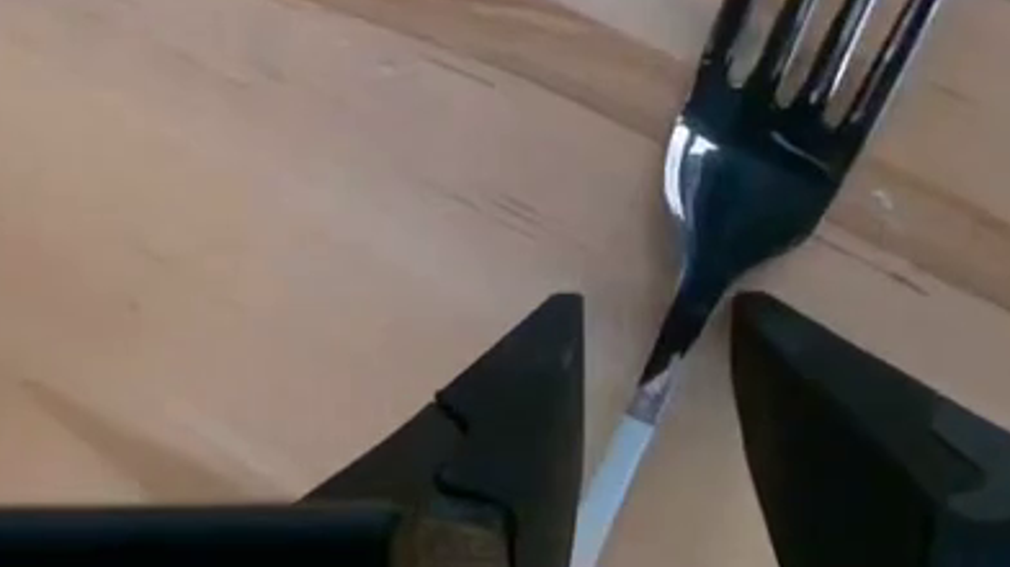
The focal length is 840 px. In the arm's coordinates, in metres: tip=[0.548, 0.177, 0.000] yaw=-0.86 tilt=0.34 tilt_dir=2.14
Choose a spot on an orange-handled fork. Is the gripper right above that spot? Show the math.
Orange-handled fork: at (758, 184)
Going straight down, the gripper lands at: (674, 324)
Error right in the picture ~ 0.009 m
Error up in the picture ~ 0.021 m
Picture right, in the arm's axes = (cos(yaw), sin(yaw)) = (cos(-0.86), sin(-0.86)) = (0.652, -0.758)
Picture up, in the arm's axes = (-sin(yaw), cos(yaw)) = (0.758, 0.652)
Move = error right * picture right + error up * picture up = 0.009 * (0.652, -0.758) + 0.021 * (0.758, 0.652) = (0.022, 0.007) m
Goal = tip + move = (0.548, 0.177) + (0.022, 0.007) = (0.570, 0.184) m
Length of the move = sqrt(0.022**2 + 0.007**2) = 0.023 m
Lined up (within 0.02 m)? 0.023 >= 0.02, so no
